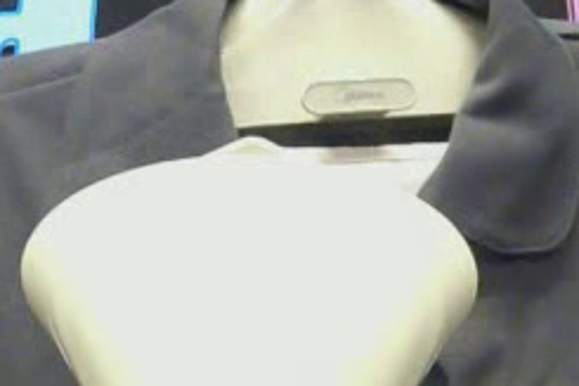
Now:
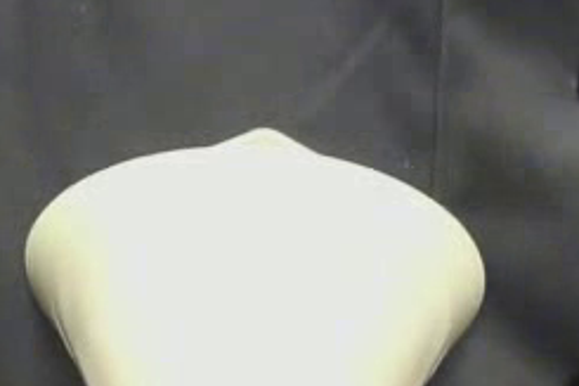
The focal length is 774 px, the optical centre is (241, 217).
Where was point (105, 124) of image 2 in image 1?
out of view
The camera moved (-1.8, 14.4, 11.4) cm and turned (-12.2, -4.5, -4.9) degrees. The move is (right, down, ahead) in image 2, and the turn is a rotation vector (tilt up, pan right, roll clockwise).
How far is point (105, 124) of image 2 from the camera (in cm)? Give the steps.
Same point in image 1: out of view, so can't triangulate
Depth by eye ≈ 19.7 cm
